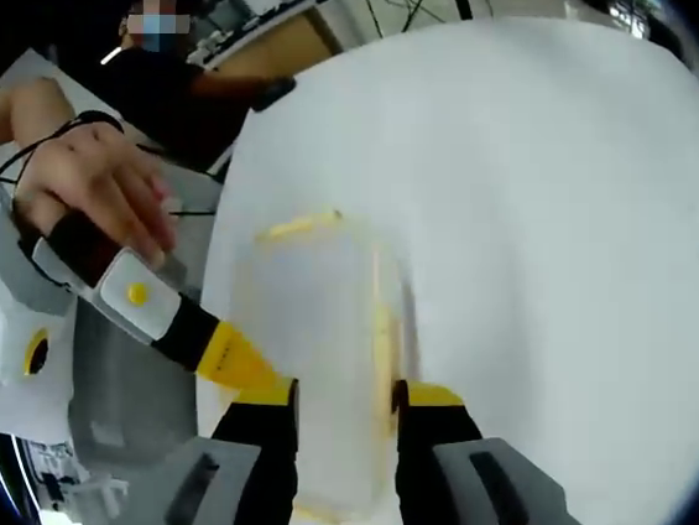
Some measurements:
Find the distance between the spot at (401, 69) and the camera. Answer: 28.7 centimeters
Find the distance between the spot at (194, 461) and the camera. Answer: 4.4 centimeters
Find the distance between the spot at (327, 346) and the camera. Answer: 19.9 centimeters
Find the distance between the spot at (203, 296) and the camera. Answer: 28.9 centimeters
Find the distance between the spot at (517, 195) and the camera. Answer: 17.3 centimeters
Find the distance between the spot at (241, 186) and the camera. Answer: 33.2 centimeters
